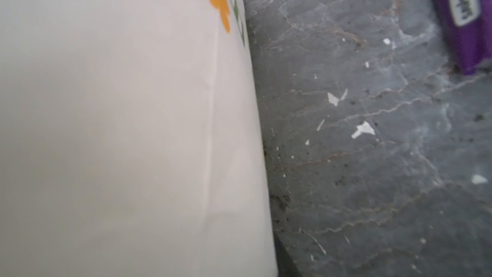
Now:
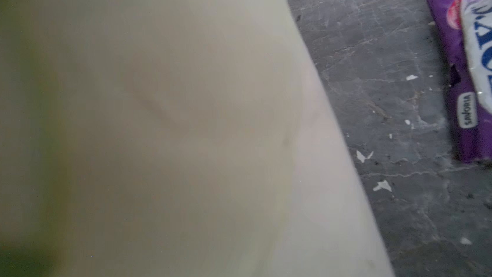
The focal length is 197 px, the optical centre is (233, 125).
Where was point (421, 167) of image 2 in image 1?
[410, 95]
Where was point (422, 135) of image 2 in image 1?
[407, 53]
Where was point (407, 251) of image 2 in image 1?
[402, 206]
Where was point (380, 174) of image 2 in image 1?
[359, 115]
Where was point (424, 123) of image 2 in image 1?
[408, 37]
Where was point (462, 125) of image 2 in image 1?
[459, 22]
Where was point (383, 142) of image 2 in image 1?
[359, 74]
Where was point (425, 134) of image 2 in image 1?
[410, 51]
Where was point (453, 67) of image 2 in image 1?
out of view
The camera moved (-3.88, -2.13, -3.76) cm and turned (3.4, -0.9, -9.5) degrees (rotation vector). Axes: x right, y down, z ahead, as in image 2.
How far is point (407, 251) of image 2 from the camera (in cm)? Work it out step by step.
Match in image 1: (402, 206)
Lens distortion: small, but non-square pixels can throw off triangulation
Depth by eye ≈ 12.9 cm
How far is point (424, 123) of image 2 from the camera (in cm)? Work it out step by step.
Match in image 1: (408, 37)
Lens distortion: small, but non-square pixels can throw off triangulation
Depth by eye ≈ 14.9 cm
